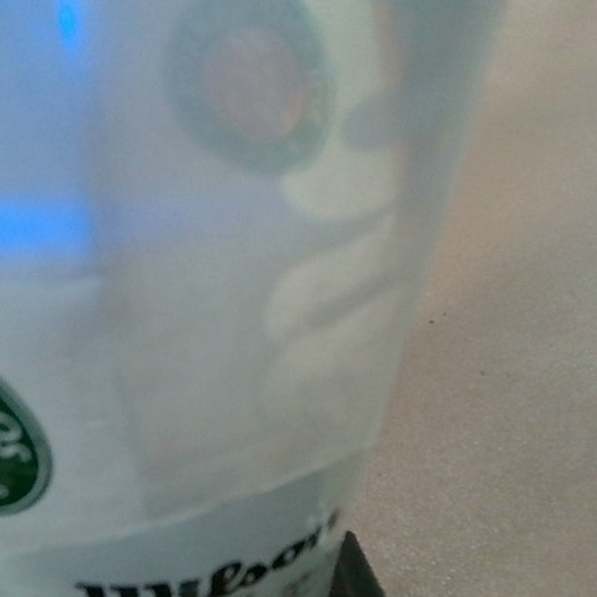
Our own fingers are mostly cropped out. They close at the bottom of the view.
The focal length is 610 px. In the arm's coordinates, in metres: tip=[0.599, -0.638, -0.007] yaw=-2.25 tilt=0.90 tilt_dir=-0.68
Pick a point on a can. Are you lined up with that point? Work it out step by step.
Can: at (172, 275)
Spot straight below the gripper: (169, 576)
Error right in the picture ≈ 0.007 m
Error up in the picture ≈ -0.020 m, after correcting for the viewing angle (in raw pixels, the point is above the landing spot)
Picture right, in the arm's axes = (cos(yaw), sin(yaw)) = (cos(-2.25), sin(-2.25)) = (-0.628, -0.778)
Picture up, in the arm's axes = (-sin(yaw), cos(yaw)) = (0.778, -0.628)
Move = error right × picture right + error up × picture up = 0.007 × (-0.628, -0.778) + (-0.020) × (0.778, -0.628) = (-0.020, 0.007) m
Goal = tip + move = (0.599, -0.638) + (-0.020, 0.007) = (0.579, -0.631) m
Length of the move = √((-0.020)² + 0.007²) = 0.021 m
Lined up (within 0.02 m)? 0.021 ≥ 0.02, so no
